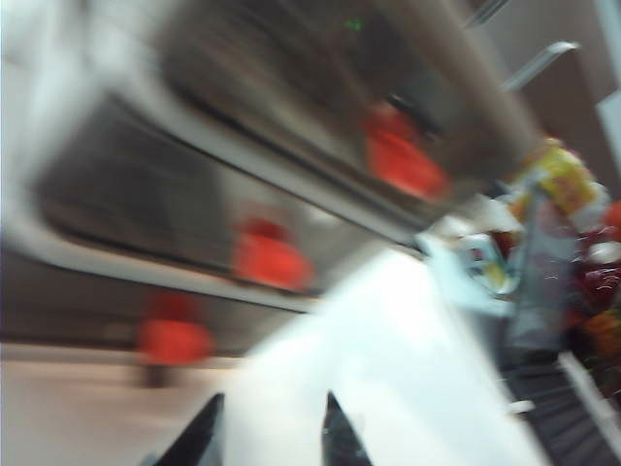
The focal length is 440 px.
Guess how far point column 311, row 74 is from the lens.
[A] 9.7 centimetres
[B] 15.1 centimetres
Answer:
A
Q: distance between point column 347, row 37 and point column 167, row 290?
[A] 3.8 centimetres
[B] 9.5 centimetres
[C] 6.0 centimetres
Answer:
B
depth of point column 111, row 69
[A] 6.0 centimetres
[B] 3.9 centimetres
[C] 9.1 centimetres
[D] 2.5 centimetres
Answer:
C
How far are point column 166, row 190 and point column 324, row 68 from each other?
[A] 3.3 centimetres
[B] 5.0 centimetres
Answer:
B
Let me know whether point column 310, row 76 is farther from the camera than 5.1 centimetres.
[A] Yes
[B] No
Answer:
A
